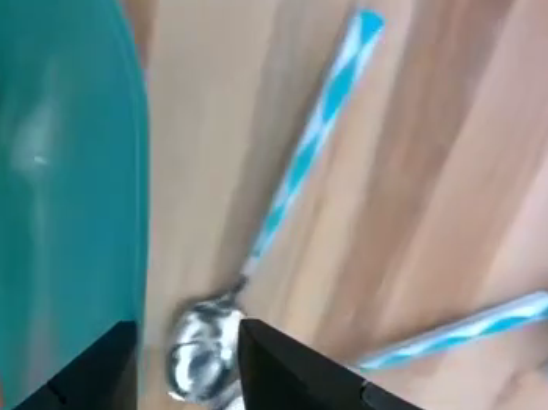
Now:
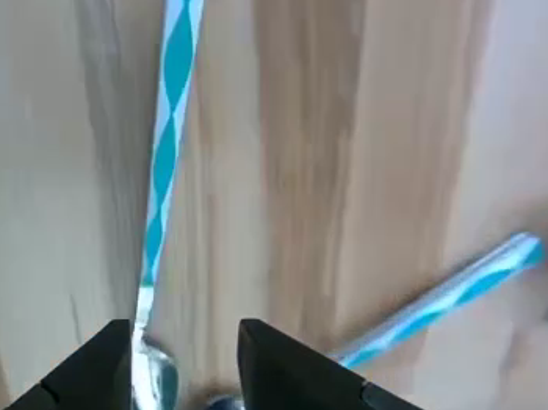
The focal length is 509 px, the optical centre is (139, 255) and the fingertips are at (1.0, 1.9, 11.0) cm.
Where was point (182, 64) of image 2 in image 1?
[338, 97]
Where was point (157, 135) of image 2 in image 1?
[303, 143]
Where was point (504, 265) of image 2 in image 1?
[524, 312]
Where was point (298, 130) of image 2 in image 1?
[400, 166]
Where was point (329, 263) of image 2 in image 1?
[388, 277]
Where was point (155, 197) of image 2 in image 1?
[286, 191]
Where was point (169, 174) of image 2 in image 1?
[301, 177]
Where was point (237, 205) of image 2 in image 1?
[339, 212]
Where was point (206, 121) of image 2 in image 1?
[338, 144]
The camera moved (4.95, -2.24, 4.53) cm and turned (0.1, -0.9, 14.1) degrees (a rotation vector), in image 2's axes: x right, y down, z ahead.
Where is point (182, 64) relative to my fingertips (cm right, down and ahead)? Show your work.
Same point in image 1: (338, 97)
Lens distortion: small
Corrected for the turn = (338, 97) rotated by (-0.1, 0.9, -14.1) degrees = (302, 52)
Parallax in x = 302 - 182 = 120 px
Pixels from centre = 302 - 139 = 163 px
Depth = (focal length * move right - pixels from centre * move ahead) / parallax = (509 * 4.95 - 163 * 4.53) / 120 = (2519.55 - 738.39) / 120 = 1781.16 / 120 = 14.8 cm
Right of the camera = (x - centre x) * depth / focal length = (182 - 139) * 14.8 / 509 = 1.3 cm
Down from the camera = (y - centre y) * depth / focal length = (64 - 255) * 14.8 / 509 = -5.6 cm
Offset = (right, down, depth) - fingertips = (1.3, -5.6, 14.8) - (1.0, 1.9, 11.0) = (0.3, -7.5, 3.8) cm
Between the fingers? no
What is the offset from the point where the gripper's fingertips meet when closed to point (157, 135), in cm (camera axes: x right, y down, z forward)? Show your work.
Same point in image 1: (303, 143)
Lens distortion: small
Corrected for the turn = (303, 143) rotated by (-0.1, 0.9, -14.1) degrees = (279, 106)
Parallax in x = 279 - 157 = 122 px
Pixels from centre = 279 - 139 = 140 px
Depth = (focal length * move right - pixels from centre * move ahead) / parallax = (509 * 4.95 - 140 * 4.53) / 122 = (2519.55 - 634.2) / 122 = 1885.35 / 122 = 15.5 cm
Right of the camera = (x - centre x) * depth / focal length = (157 - 139) * 15.5 / 509 = 0.5 cm
Down from the camera = (y - centre y) * depth / focal length = (135 - 255) * 15.5 / 509 = -3.7 cm
Offset = (right, down, depth) - fingertips = (0.5, -3.7, 15.5) - (1.0, 1.9, 11.0) = (-0.5, -5.6, 4.5) cm
Between the fingers? no
